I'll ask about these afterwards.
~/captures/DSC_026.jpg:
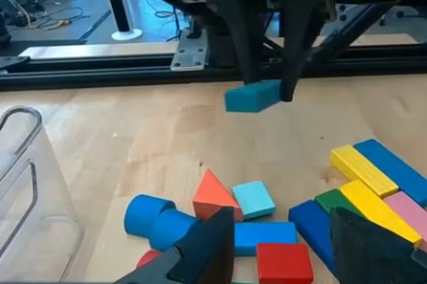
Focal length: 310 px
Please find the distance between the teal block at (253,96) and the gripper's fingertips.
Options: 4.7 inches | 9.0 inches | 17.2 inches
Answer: 4.7 inches
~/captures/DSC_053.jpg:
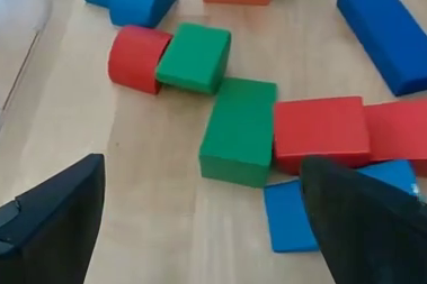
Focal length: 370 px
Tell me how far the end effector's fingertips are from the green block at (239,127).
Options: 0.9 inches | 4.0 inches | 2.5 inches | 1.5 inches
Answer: 2.5 inches
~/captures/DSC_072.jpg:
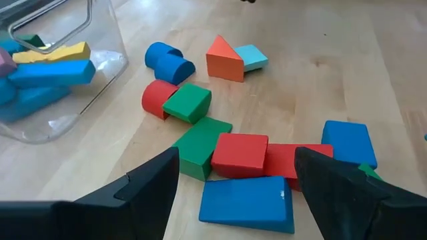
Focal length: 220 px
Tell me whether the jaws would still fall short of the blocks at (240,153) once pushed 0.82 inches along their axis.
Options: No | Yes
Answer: Yes
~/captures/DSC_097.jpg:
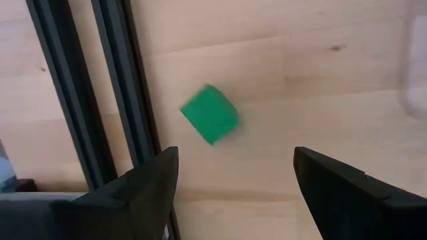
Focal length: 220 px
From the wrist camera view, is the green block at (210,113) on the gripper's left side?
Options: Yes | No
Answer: Yes
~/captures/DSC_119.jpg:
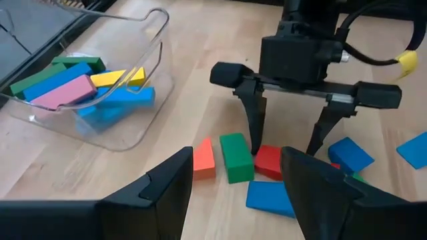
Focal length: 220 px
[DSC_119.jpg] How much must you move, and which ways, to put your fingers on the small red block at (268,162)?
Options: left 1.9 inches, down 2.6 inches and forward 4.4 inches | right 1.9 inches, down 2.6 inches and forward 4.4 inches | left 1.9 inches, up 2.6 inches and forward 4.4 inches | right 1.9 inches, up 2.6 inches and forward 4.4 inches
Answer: right 1.9 inches, down 2.6 inches and forward 4.4 inches
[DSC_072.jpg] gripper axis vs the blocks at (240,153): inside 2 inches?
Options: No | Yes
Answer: Yes
